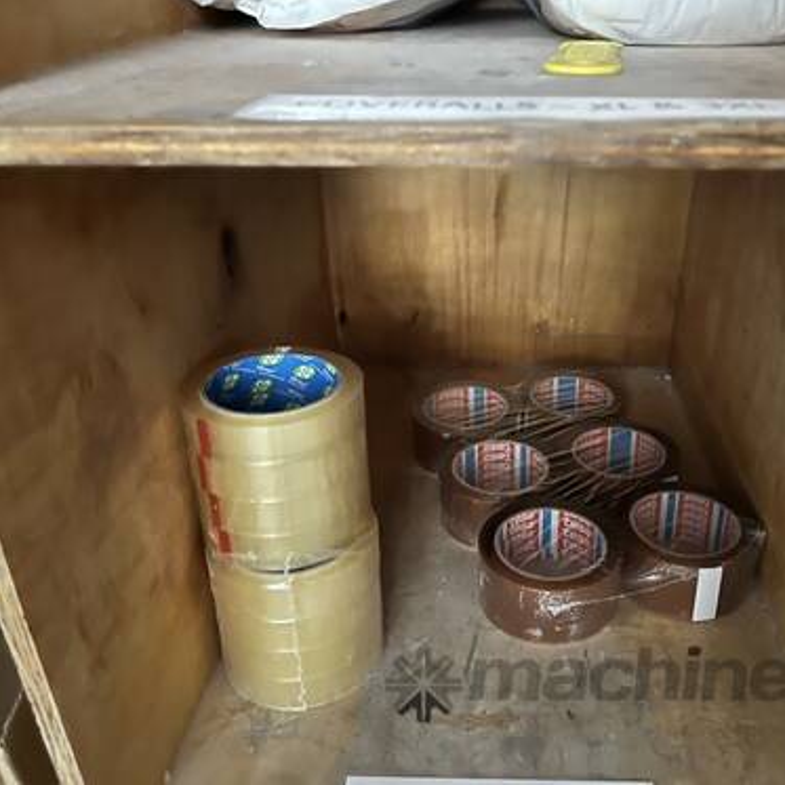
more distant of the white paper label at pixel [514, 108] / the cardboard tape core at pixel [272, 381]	The cardboard tape core.
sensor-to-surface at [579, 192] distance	107 centimetres.
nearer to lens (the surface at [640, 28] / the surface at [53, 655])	The surface at [53, 655].
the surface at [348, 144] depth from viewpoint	51 centimetres.
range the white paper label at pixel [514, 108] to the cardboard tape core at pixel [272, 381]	28 centimetres.
